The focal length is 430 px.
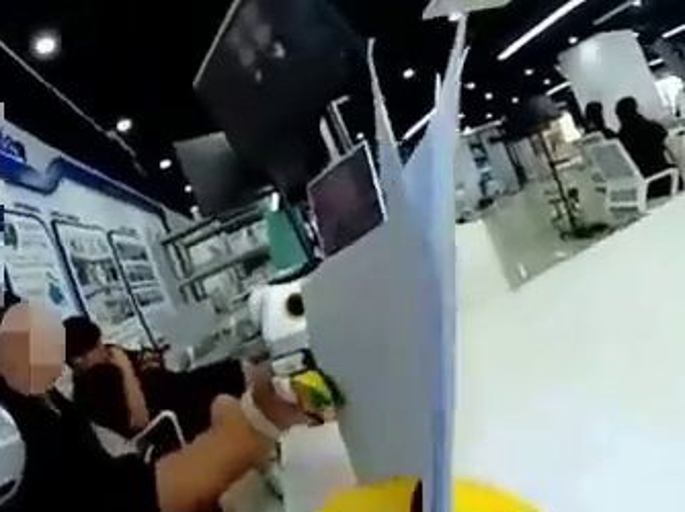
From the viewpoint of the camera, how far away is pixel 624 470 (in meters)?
0.233

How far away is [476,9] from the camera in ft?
11.057

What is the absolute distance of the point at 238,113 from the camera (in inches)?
44.43

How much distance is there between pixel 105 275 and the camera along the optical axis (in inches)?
120.83

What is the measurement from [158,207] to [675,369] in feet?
20.442

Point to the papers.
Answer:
(392, 343)

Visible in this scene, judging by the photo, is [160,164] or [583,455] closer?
[583,455]

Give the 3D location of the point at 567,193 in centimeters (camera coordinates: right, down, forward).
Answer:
(246.5, -73.6, 431.8)

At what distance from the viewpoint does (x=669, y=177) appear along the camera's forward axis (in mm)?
2337

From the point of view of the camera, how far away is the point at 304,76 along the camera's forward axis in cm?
87.1

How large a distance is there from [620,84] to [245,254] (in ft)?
17.516

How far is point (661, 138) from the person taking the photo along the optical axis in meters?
2.421

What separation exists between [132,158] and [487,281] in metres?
4.286

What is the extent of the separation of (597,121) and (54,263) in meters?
4.133

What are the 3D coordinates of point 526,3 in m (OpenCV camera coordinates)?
(1.939, -2.972, 4.021)

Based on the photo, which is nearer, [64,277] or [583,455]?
[583,455]

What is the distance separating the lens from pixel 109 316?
2.825 m

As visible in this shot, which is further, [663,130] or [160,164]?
[160,164]
